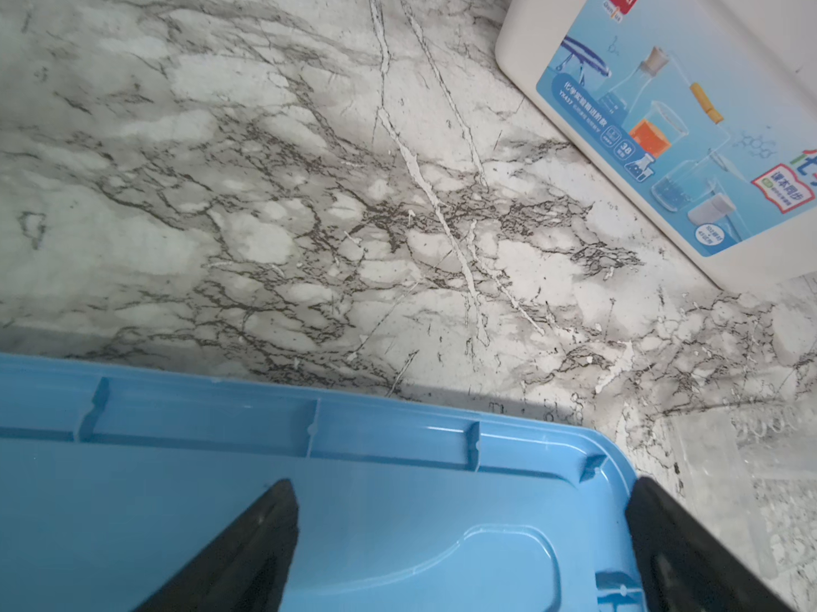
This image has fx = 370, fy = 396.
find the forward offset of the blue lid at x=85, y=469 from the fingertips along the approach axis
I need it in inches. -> 1.1 in
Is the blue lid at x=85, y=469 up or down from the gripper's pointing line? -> Down
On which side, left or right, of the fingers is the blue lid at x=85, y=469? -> Left
